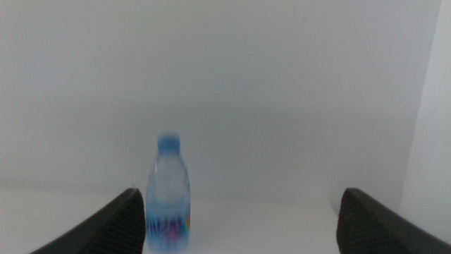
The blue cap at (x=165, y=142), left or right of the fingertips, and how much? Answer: 94mm left
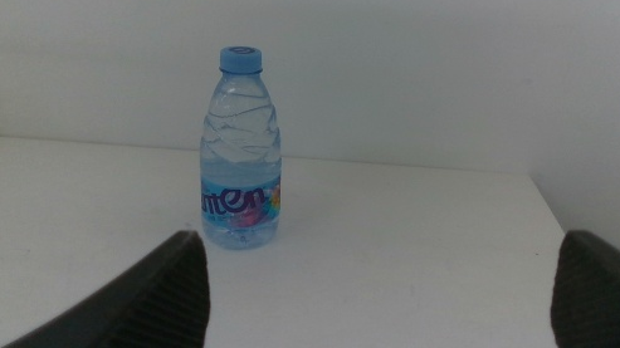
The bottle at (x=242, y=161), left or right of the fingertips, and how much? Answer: 94mm left
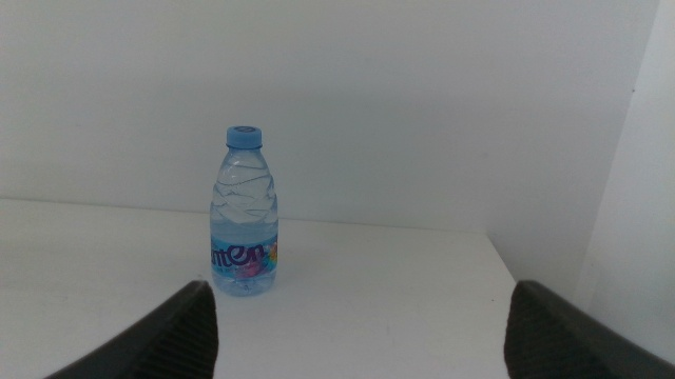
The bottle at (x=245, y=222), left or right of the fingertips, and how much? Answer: 94mm left
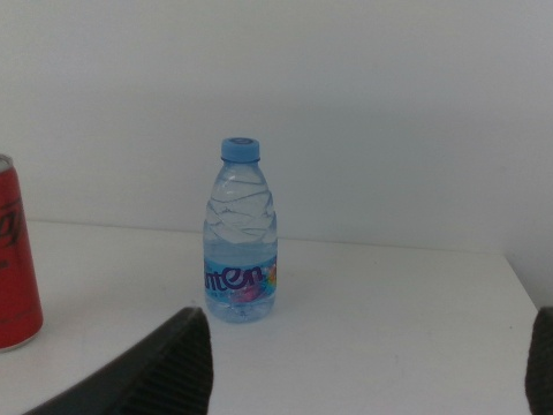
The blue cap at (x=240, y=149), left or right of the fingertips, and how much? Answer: 94mm left
